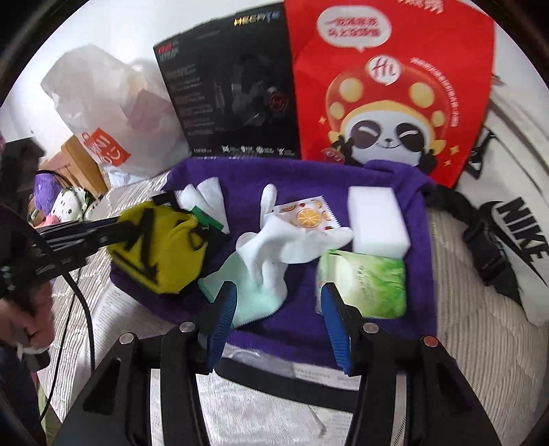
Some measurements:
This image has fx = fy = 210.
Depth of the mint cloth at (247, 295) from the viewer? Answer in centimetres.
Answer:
In camera coordinates, the mint cloth at (247, 295) has a depth of 18.0 centimetres.
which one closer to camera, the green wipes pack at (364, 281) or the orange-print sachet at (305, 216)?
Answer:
Of the orange-print sachet at (305, 216) and the green wipes pack at (364, 281), the one nearer the lens is the green wipes pack.
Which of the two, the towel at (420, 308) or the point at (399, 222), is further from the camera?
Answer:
Between the towel at (420, 308) and the point at (399, 222), the greater distance from the camera belongs to the point at (399, 222).
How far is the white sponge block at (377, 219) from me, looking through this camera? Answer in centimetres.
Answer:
Measured from the camera, the white sponge block at (377, 219) is 18.4 centimetres away.
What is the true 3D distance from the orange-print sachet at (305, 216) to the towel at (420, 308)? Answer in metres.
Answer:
Taking depth into account, the orange-print sachet at (305, 216) and the towel at (420, 308) are 0.153 metres apart.
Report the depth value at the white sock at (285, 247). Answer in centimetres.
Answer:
The z-distance from the camera to the white sock at (285, 247) is 17.0 centimetres.
